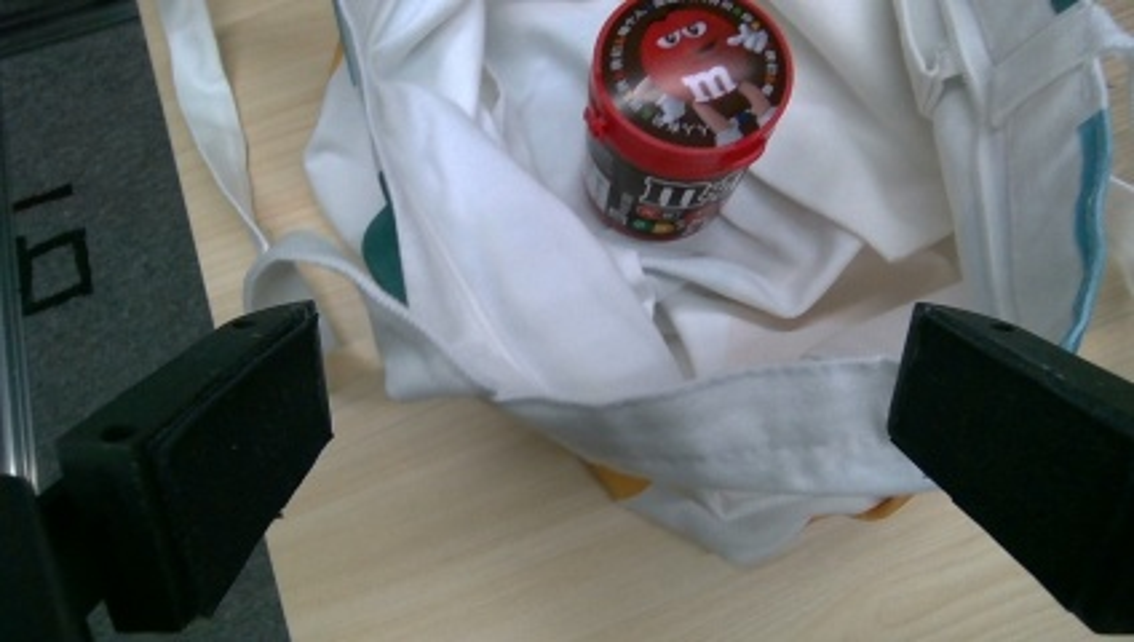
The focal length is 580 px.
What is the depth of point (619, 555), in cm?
22.3
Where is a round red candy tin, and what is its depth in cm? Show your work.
Location: (691, 68)
Edges: (587, 120), (776, 120)
Span in the image = 776 - 587 = 189 px
Physical span ~ 5.9 cm
Distance from the camera = focal length * physical span / span in the image = 580 * 5.9 / 189 = 18.1 cm
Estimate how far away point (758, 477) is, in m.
0.149
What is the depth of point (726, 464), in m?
0.148
